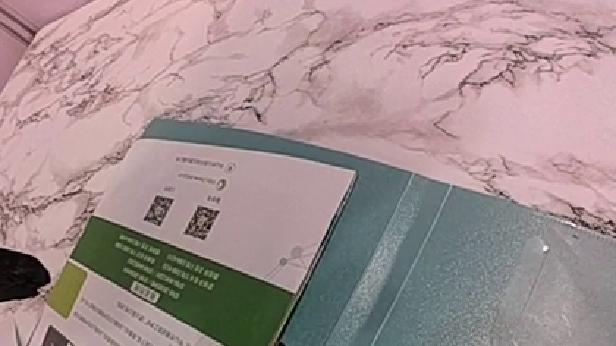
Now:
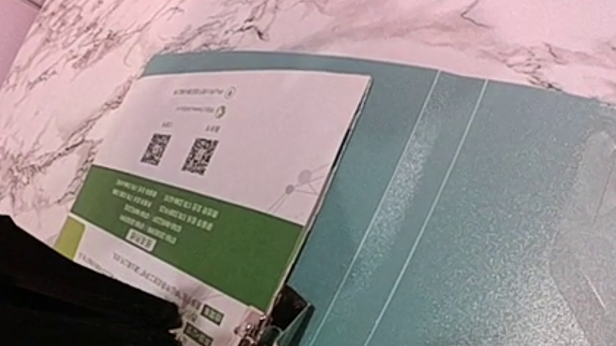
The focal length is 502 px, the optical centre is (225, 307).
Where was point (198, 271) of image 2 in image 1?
[200, 325]
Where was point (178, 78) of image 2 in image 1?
[179, 146]
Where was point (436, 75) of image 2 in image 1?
[410, 176]
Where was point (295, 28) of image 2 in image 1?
[291, 115]
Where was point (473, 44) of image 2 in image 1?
[442, 152]
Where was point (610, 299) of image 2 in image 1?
out of view
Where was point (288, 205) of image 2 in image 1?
[281, 275]
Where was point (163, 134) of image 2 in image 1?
[165, 197]
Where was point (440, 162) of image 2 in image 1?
[410, 250]
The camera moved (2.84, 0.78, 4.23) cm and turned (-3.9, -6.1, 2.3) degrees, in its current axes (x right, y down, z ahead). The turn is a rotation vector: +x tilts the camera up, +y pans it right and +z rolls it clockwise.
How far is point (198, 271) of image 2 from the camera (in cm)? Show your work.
Same point in image 1: (200, 325)
Lens distortion: small
Corrected for the turn = (200, 325) rotated by (3.9, 6.1, -2.3) degrees = (254, 291)
Disparity in x = 254 − 198 = 56 px
Pixels from centre = 254 − 225 = 29 px
Depth = (focal length × move right − pixels from centre × move ahead) / disparity = (502 × 2.84 − 29 × 4.23) / 56 = (1425.68 − 122.67) / 56 = 1303.01 / 56 = 23.3 cm
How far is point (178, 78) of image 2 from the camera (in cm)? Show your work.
Same point in image 1: (179, 146)
Lens distortion: too large to triangulate
Depth by eye ≈ 29.6 cm
